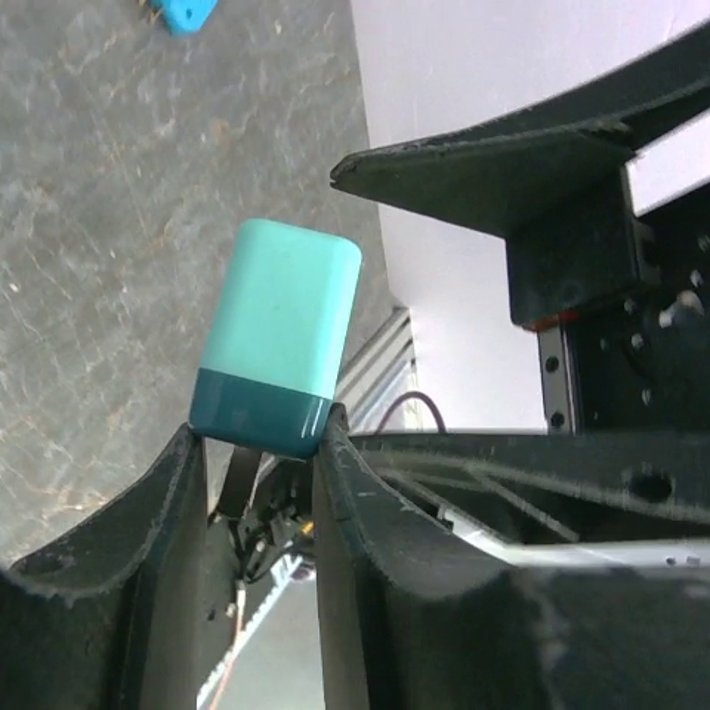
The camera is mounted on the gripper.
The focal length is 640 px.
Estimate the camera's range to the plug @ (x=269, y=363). about 12.6 cm
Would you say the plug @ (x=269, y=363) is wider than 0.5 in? yes
